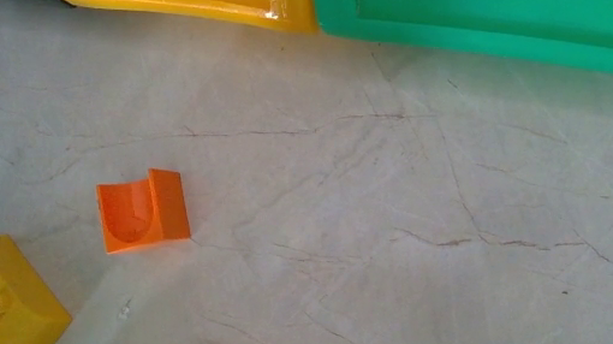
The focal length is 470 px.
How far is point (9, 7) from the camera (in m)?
0.257
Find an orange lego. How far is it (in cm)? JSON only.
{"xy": [143, 212], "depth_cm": 20.7}
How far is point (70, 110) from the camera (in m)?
0.241
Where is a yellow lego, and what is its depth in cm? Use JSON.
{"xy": [18, 319], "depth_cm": 22.4}
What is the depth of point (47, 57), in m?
0.247
